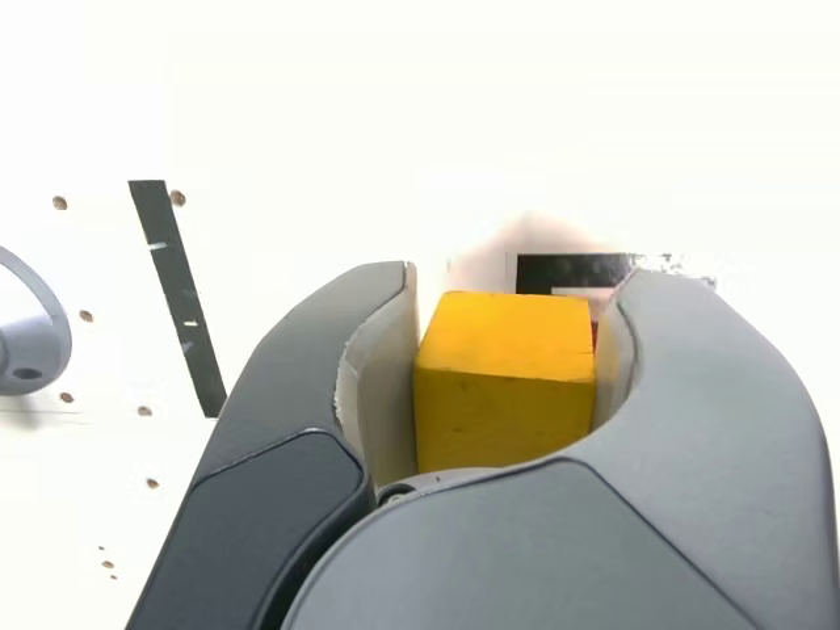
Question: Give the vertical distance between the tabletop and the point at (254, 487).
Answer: roughly 191 millimetres

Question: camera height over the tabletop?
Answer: roughly 238 millimetres

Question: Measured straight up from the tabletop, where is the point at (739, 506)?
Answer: roughly 196 millimetres

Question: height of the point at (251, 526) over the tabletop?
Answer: roughly 197 millimetres

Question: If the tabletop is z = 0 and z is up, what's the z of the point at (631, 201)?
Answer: roughly 0 millimetres

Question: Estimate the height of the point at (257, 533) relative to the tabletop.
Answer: roughly 198 millimetres

